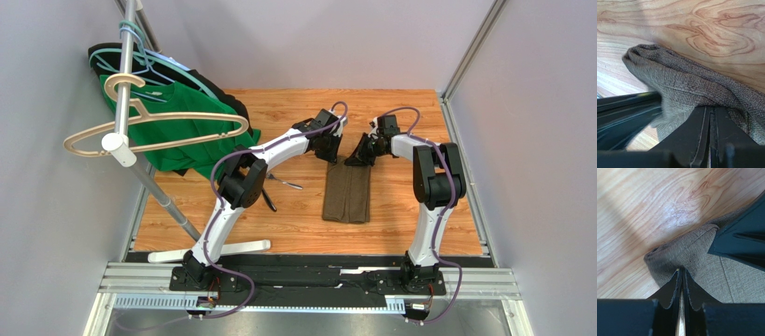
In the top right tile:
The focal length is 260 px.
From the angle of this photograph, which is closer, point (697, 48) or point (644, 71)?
point (697, 48)

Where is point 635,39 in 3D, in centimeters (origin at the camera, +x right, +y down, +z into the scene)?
(-3.3, -3.3, 19.4)

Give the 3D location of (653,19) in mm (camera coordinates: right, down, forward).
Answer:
(-16, -40, 160)

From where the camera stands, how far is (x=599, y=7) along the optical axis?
0.209 m

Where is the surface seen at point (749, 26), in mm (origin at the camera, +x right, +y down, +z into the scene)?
(30, -25, 107)

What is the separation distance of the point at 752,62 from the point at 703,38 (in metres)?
0.031

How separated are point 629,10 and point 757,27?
0.334 feet

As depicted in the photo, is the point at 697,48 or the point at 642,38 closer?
the point at 697,48

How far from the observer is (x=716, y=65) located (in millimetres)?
139

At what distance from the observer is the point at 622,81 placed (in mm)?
262

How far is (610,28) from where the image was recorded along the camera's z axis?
21.6 cm

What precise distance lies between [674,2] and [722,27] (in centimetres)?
3.3

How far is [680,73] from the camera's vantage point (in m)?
0.151

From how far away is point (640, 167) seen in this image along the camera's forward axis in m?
0.034

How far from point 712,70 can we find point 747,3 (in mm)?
49

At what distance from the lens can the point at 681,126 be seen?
0.102 m

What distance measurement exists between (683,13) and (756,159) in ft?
0.373

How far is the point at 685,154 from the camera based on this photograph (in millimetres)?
74

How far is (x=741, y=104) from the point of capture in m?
0.130

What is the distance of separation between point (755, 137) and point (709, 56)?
0.164 ft
